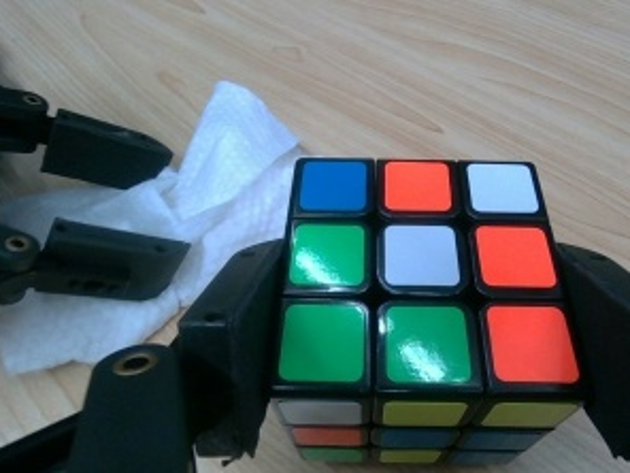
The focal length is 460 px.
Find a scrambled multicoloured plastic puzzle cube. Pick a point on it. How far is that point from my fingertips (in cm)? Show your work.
Where the fingertips would meet: pixel (406, 282), depth ≈ 11.2 cm
Scrambled multicoloured plastic puzzle cube: pixel (428, 373), depth ≈ 7.1 cm
Ahead = object depth - fingertip depth = 7.1 - 11.2 = -4.1 cm
Right of the fingertips ≈ 0.0 cm
Down from the fingertips ≈ 1.2 cm
Distance = sqrt(ahead^2 + right^2 + down^2) = sqrt((-4.1)^2 + 0.0^2 + 1.2^2) = 4.3 cm
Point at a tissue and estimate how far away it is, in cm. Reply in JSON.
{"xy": [211, 205], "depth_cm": 16.6}
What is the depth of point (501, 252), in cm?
8.4
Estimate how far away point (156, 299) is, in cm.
15.5
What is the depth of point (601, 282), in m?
0.073
